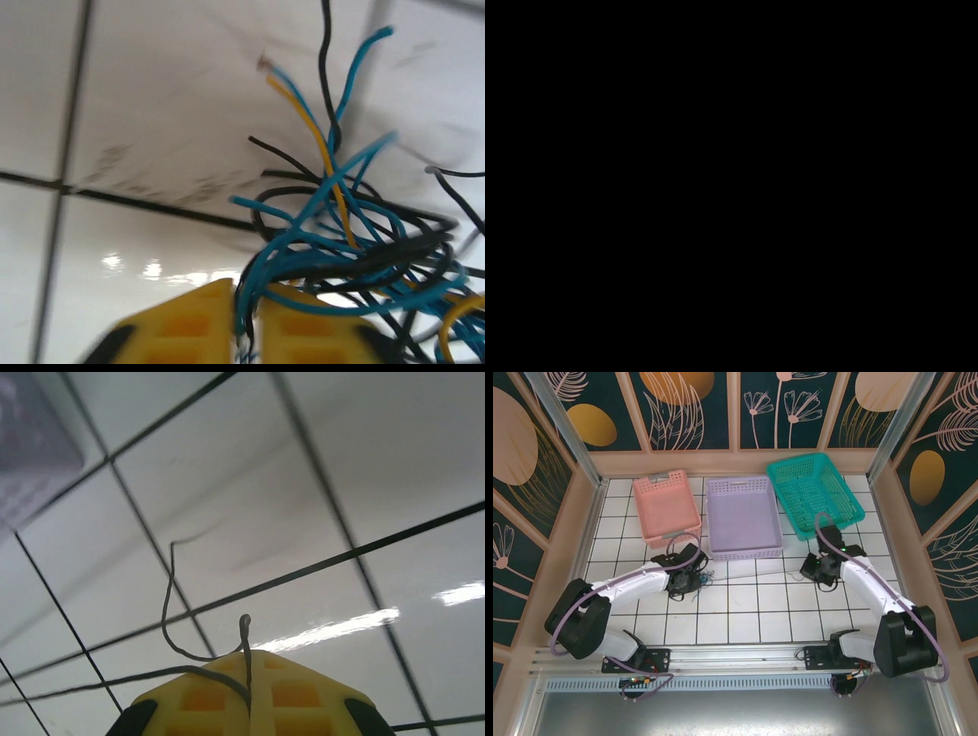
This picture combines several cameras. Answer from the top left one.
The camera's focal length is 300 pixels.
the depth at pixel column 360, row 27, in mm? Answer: 110 mm.
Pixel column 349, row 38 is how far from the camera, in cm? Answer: 11.0 cm.
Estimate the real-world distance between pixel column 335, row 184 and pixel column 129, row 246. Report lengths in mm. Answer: 83 mm.
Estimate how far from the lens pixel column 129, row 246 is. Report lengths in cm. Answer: 11.7 cm.
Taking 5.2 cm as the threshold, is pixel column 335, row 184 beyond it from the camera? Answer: Yep.
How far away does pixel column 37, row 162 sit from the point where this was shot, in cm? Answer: 10.9 cm.
